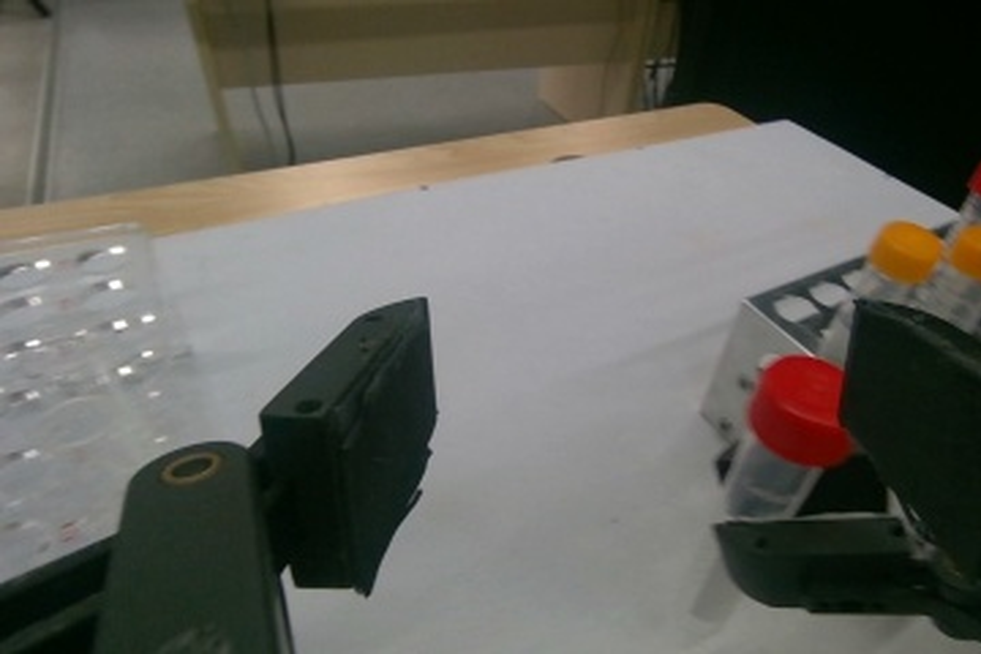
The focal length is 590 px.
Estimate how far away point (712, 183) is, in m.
0.483
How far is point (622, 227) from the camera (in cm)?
41.6
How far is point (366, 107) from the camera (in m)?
2.066
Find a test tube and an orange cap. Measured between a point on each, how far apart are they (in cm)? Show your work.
Test tube: at (957, 292), depth ≈ 20.3 cm
Orange cap: at (903, 254), depth ≈ 18.9 cm
Difference across the image ≈ 2.9 cm
Depth difference = 20.3 − 18.9 = 1.4 cm
Straight-line distance = √(difference across the image² + depth difference²) = √(2.9² + 1.4²) = 3.2 cm
